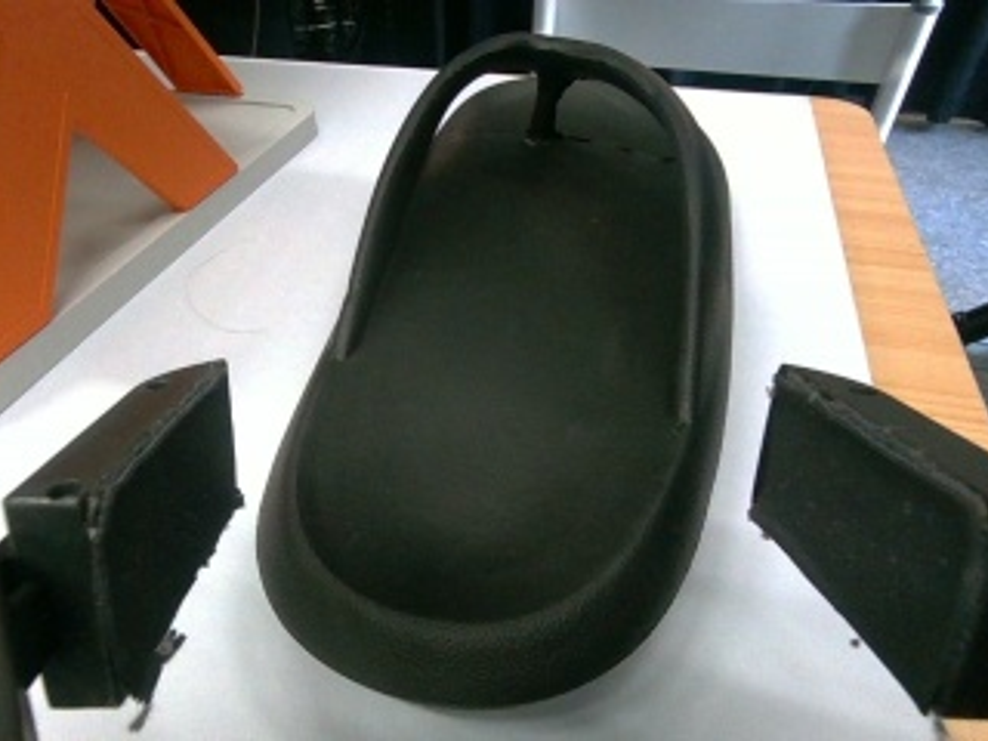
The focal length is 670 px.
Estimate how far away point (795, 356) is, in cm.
19.5
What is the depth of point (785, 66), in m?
1.420
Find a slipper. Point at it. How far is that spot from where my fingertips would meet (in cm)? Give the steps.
Where the fingertips would meet: at (481, 409), depth ≈ 11.2 cm
Slipper: at (495, 470), depth ≈ 14.1 cm
Forward = object depth − fingertip depth = 14.1 − 11.2 = 2.9 cm
Right of the fingertips ≈ 0.5 cm
Down from the fingertips ≈ 1.5 cm
Straight-line distance = √(forward² + right² + down²) = √(2.9² + 0.5² + 1.5²) = 3.3 cm
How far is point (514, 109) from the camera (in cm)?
28.9
